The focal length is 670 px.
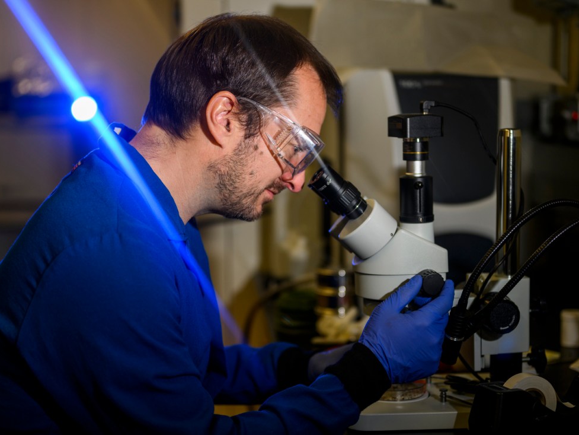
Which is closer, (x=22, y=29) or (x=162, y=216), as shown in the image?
(x=162, y=216)

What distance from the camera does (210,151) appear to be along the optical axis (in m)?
1.15

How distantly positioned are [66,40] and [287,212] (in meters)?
1.92

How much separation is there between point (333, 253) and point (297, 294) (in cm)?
38

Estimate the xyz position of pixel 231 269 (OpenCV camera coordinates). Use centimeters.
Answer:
(-25, 23, 295)

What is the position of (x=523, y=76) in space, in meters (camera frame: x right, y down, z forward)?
(0.63, -0.38, 1.79)

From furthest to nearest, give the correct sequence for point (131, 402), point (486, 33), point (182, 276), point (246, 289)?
point (246, 289) → point (486, 33) → point (182, 276) → point (131, 402)

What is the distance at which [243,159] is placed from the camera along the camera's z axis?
116 cm

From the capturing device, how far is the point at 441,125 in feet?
3.57

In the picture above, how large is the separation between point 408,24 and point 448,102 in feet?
1.11

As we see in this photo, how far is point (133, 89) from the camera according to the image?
3534mm

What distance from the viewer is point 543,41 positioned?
2189 millimetres

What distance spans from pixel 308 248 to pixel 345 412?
150cm

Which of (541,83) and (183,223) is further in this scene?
(541,83)

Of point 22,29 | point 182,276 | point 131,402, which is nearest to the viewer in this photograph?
point 131,402

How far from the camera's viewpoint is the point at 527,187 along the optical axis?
150 cm

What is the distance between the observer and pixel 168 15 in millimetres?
3377

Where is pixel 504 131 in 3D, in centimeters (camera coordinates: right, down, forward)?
(36, -14, 112)

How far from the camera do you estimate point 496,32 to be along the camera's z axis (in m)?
2.02

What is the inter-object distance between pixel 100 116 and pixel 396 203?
7.68ft

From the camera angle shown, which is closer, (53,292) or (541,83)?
(53,292)

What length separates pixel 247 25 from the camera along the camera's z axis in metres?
1.15

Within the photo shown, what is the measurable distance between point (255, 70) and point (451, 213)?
0.77m
